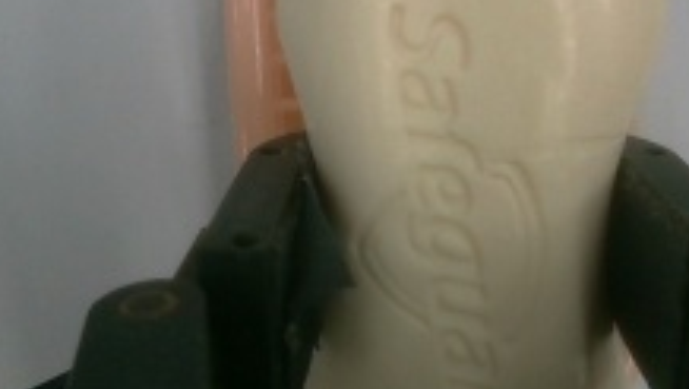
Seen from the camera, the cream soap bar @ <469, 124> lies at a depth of 8.2cm.
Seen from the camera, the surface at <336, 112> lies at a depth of 8.6cm.
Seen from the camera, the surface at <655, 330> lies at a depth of 8.0cm.
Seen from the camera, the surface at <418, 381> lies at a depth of 8.9cm.
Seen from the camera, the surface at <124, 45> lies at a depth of 16.0cm.
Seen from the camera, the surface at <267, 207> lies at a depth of 8.3cm.
